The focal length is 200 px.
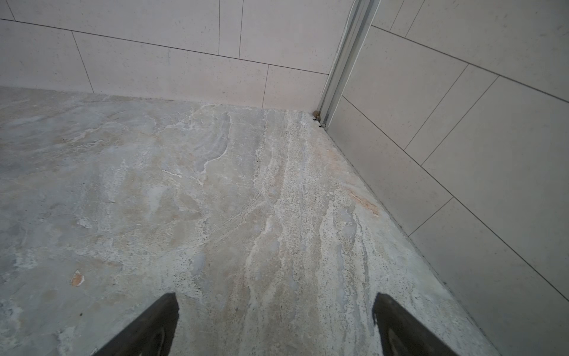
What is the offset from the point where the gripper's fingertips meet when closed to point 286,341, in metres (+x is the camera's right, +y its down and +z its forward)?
(0.009, 0.059, 0.058)

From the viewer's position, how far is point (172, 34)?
330mm

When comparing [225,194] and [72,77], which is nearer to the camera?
[225,194]

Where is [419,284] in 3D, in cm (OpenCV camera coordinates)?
(15.4, 9.6, 21.2)

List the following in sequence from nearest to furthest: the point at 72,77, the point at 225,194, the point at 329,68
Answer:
the point at 225,194, the point at 72,77, the point at 329,68

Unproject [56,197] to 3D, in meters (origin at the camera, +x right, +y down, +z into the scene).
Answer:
(-0.216, 0.008, 0.196)

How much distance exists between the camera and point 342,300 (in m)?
0.18

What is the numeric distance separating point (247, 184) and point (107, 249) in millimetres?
149

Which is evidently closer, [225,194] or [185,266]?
[185,266]

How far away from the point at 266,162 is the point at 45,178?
0.24 m

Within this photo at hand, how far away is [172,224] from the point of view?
0.20 m

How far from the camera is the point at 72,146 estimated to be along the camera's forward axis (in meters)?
0.25

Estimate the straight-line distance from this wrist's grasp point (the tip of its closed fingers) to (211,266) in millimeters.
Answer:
103

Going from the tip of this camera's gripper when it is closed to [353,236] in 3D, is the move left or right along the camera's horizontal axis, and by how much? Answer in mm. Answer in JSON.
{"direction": "right", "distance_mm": 93}

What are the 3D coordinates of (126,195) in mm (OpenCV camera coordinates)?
(-159, 7, 213)

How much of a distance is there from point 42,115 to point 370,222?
0.47 meters

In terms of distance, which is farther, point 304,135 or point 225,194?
point 304,135

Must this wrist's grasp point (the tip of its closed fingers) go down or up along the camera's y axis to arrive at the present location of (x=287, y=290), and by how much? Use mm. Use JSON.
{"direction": "down", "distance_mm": 35}

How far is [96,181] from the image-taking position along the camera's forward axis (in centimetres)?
21.7

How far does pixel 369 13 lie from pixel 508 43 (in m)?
0.23

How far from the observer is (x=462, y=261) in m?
0.24

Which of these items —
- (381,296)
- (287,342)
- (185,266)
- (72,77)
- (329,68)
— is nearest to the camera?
(381,296)

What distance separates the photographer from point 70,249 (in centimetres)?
16.6

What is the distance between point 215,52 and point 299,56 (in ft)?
0.53

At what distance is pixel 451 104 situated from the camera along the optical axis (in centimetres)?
24.9

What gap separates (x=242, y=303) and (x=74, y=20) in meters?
0.44

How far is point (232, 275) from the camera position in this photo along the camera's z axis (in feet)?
0.58
